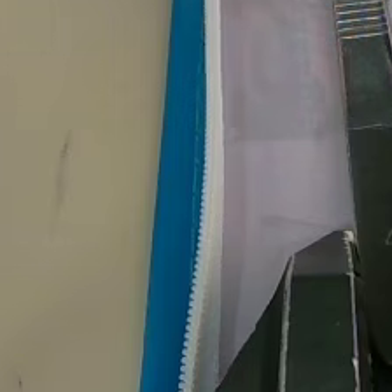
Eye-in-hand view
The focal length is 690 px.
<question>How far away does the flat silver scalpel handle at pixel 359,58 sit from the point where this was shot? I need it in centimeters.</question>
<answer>11.0 cm</answer>
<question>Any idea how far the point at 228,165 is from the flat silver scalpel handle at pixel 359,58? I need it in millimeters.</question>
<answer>28 mm</answer>
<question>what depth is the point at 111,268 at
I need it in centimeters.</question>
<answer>10.0 cm</answer>
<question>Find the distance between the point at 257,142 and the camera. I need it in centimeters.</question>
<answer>10.8 cm</answer>
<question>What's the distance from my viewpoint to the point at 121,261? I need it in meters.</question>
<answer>0.100 m</answer>
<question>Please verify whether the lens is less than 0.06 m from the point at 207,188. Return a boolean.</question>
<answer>false</answer>
